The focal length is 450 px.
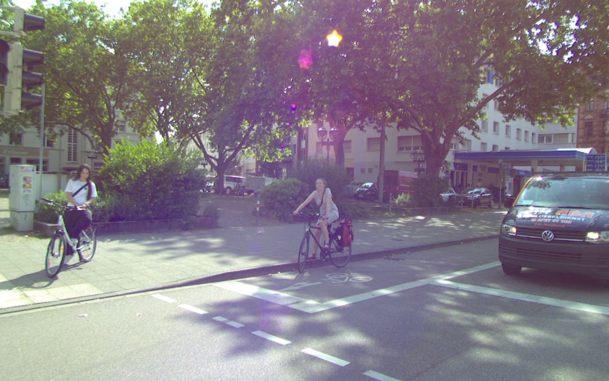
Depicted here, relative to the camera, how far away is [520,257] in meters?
8.13

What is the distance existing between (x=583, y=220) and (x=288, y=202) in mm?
10154

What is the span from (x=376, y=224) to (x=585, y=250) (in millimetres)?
9191

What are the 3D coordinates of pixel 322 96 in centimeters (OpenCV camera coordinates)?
(78, -412, 2048)

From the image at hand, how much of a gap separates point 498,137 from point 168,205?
53624mm

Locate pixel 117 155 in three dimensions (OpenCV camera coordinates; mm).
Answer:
(-5259, -952, 12177)

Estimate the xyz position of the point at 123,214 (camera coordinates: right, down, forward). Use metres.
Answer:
(-4.68, 0.60, 11.22)

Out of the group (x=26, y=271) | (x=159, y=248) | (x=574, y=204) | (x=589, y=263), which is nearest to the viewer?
(x=26, y=271)

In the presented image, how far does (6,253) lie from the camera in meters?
7.82

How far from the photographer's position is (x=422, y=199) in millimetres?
24636

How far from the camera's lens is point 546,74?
1050 inches

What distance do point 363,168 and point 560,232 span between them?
1790 inches

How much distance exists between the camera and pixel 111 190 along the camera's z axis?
39.9 ft

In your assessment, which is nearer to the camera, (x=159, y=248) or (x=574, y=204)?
(x=574, y=204)

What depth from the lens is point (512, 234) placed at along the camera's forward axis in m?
8.54

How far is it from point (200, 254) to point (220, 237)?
2525mm

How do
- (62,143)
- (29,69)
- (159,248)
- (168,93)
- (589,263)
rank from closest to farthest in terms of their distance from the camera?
(29,69) → (589,263) → (159,248) → (168,93) → (62,143)

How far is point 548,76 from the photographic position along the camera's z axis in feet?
80.8

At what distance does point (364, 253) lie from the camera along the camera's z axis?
33.7 ft

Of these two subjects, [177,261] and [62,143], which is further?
[62,143]

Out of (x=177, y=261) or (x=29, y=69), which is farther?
(x=177, y=261)

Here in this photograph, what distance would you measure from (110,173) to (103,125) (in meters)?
36.7

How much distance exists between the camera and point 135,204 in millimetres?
11383
